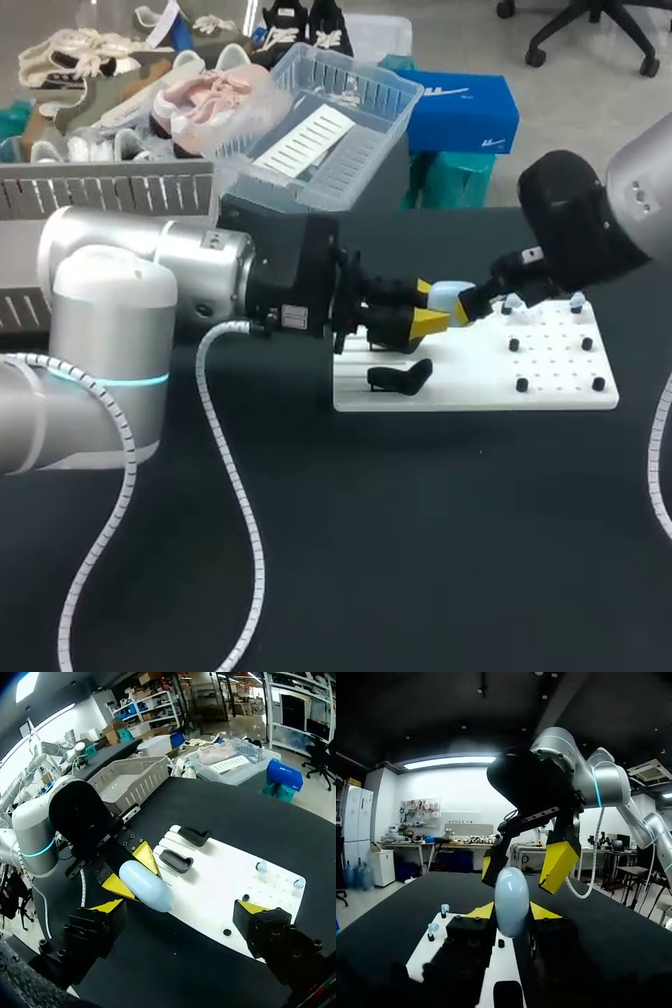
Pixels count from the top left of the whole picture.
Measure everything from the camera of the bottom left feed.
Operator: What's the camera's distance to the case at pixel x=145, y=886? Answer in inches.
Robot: Somewhere near 4.0 inches.
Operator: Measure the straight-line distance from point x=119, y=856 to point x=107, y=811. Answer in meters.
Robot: About 0.071 meters.
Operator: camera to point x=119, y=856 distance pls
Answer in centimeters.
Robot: Looks like 15.4 centimeters.
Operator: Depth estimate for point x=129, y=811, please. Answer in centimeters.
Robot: Depth: 19.1 centimeters.
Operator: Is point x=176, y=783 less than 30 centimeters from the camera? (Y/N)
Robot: N.
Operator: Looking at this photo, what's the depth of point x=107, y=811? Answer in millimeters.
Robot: Point x=107, y=811 sits about 186 millimeters away.
